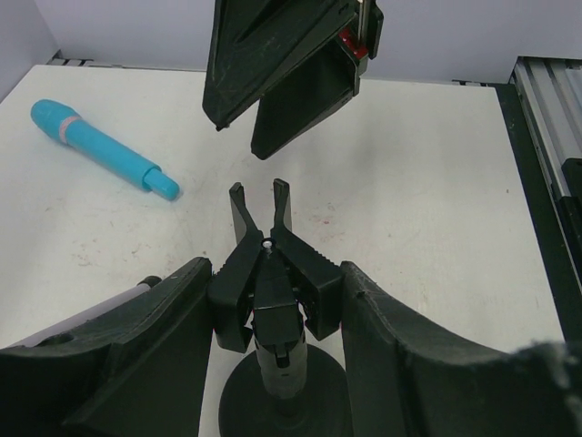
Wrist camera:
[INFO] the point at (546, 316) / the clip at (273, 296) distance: 34 cm
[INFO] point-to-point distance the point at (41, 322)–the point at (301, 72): 32 cm
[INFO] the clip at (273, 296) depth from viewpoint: 13 cm
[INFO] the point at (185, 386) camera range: 10 cm
